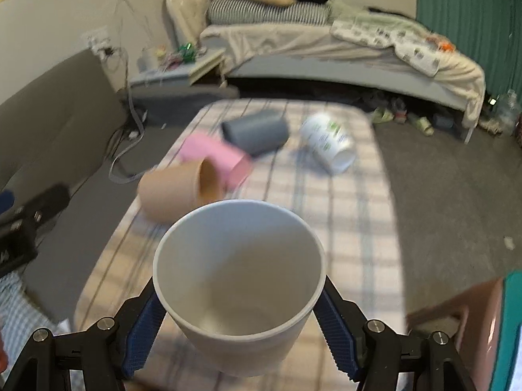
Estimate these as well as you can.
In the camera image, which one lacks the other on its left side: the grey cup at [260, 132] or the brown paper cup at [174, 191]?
the brown paper cup
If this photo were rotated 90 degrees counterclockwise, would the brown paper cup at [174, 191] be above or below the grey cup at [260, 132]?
below
